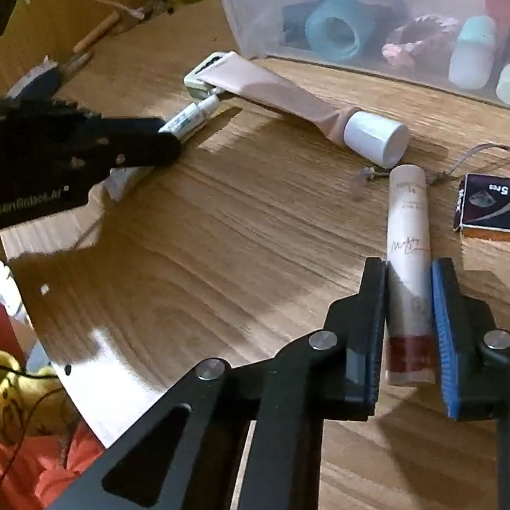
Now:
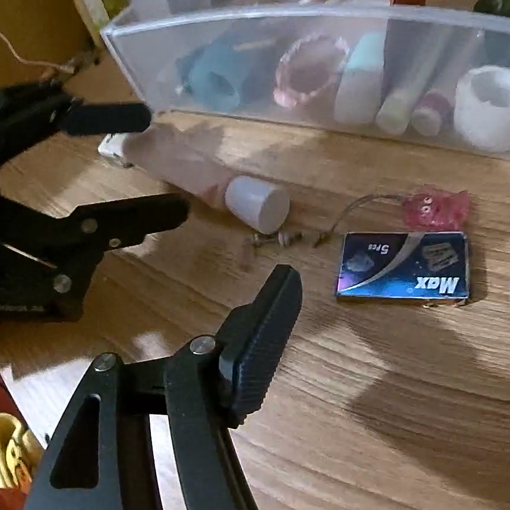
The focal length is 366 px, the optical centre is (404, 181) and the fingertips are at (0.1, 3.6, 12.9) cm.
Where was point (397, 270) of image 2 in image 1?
out of view
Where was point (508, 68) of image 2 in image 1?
out of view
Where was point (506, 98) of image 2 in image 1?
out of view
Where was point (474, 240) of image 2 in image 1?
out of view
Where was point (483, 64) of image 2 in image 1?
out of view
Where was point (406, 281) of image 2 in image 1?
out of view
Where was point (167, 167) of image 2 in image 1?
[275, 97]
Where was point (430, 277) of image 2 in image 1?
out of view
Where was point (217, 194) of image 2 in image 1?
[336, 125]
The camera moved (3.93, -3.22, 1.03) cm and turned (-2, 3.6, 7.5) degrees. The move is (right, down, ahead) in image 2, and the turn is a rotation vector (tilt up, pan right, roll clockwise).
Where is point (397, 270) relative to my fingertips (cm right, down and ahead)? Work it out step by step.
In image 1: out of view, so can't triangulate
Estimated depth ~ 13.2 cm
Right of the camera = (x - centre x) * depth / focal length = (397 - 404) * 13.2 / 366 = -0.3 cm
Down from the camera = (y - centre y) * depth / focal length = (270 - 181) * 13.2 / 366 = 3.2 cm
From the fingertips = (right, down, depth) - fingertips = (-0.3, 3.2, 13.2) - (0.1, 3.6, 12.9) = (-0.4, -0.4, 0.3) cm
Between the fingers? yes
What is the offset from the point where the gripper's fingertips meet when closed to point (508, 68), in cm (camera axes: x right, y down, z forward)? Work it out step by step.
In image 1: out of view, so can't triangulate
Estimated depth ~ 12.5 cm
Right of the camera ~ 3.8 cm
Down from the camera ~ -4.1 cm
From the fingertips = (right, down, depth) - fingertips = (3.8, -4.1, 12.5) - (0.1, 3.6, 12.9) = (3.7, -7.7, -0.4) cm
Between the fingers? no
